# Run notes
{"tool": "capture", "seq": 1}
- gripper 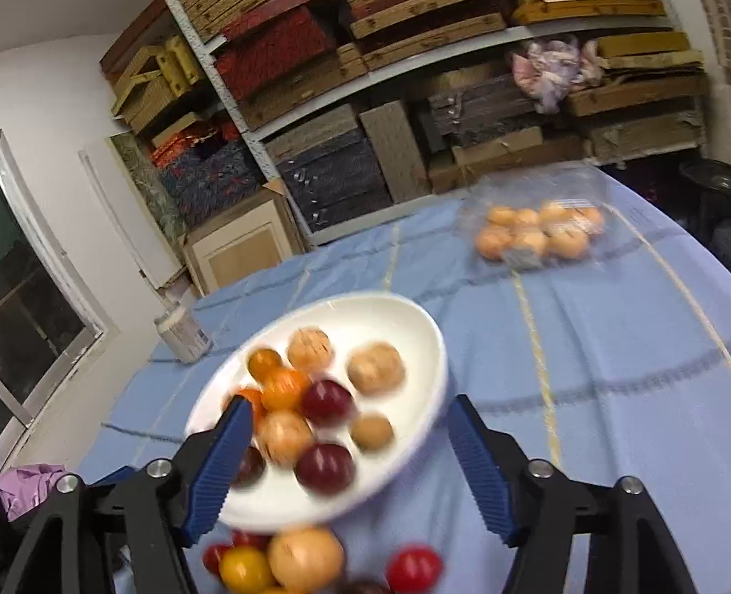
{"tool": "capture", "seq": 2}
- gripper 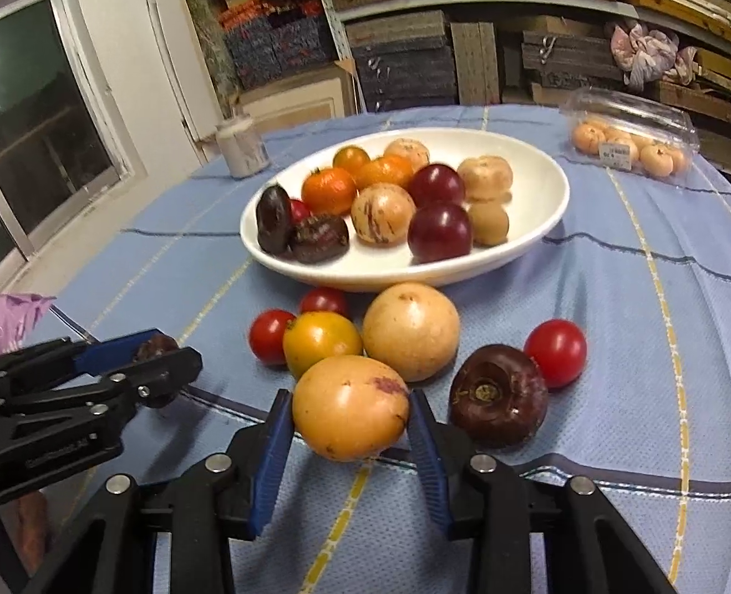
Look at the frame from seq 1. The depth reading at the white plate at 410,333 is 29.7 centimetres.
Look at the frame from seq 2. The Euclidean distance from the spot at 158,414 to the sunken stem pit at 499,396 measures 18.8 centimetres.
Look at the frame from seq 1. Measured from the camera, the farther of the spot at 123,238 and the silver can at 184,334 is the spot at 123,238.
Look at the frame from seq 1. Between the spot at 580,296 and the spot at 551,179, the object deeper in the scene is the spot at 551,179.
